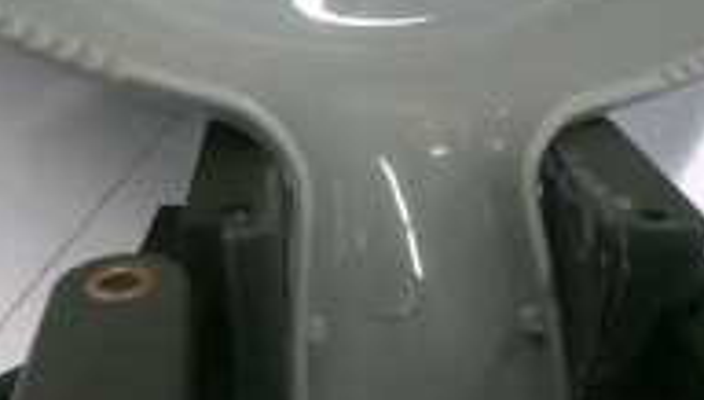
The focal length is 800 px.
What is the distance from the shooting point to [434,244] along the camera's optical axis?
0.307ft

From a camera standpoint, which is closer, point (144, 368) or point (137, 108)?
point (144, 368)

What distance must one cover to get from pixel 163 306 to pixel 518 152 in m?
0.047

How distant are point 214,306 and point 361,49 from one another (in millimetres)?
47

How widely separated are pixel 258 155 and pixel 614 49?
52mm

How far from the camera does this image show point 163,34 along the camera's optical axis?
0.107 metres

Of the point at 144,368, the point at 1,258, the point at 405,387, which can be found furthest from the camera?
the point at 1,258

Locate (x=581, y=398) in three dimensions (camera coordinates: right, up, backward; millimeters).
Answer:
(25, -21, -85)

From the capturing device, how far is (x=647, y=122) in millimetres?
139

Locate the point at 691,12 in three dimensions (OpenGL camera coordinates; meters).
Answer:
(0.046, 0.026, -0.110)

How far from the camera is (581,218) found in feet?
0.282

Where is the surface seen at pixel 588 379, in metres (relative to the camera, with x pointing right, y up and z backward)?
(0.025, -0.019, -0.084)

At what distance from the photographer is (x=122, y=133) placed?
11.9 centimetres

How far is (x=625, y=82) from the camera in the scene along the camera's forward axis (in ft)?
0.332

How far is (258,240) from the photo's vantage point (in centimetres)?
7.9

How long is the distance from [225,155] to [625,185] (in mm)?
45

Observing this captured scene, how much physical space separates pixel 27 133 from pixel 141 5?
0.026m

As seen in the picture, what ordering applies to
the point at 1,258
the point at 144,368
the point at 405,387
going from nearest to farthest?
1. the point at 144,368
2. the point at 405,387
3. the point at 1,258

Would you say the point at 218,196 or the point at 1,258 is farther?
the point at 1,258

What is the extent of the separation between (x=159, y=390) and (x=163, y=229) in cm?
3.4

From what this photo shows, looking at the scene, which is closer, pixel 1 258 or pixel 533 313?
pixel 533 313

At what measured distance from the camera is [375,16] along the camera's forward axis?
117 mm

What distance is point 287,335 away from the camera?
3.39 inches
